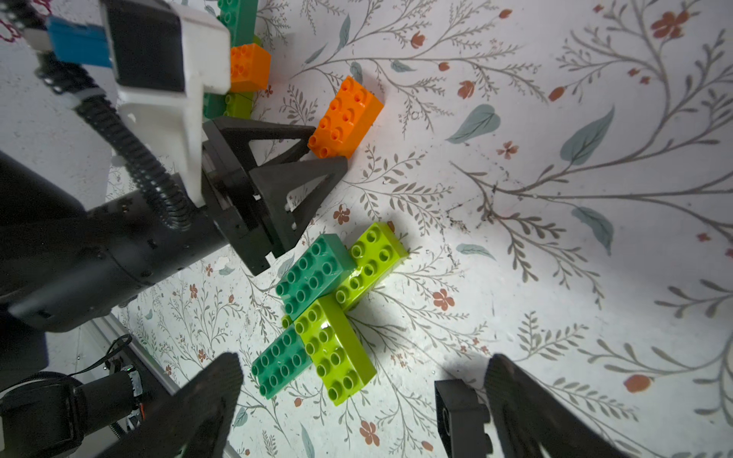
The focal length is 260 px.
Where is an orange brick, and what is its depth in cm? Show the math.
Pixel: (355, 108)
Opposite edges: (327, 112), (364, 135)
Size in the image = √((364 − 327)² + (135 − 112)²) = 44 px
Real size ≈ 3.6 cm
Depth = focal length × real size ÷ size in the image = 260 × 3.6 ÷ 44 = 21.3 cm
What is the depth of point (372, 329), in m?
0.211
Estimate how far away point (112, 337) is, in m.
0.482
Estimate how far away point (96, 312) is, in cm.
15.5
